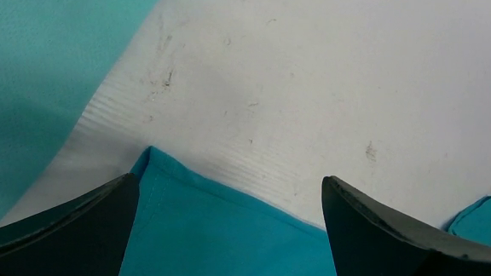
hmm, the cloth at (60,2)... left of my hand or right?
left

find the forward offset of the cloth at (60,2) from the fingertips along the gripper's pointing direction
Measure in cm.
roughly 4.0 centimetres

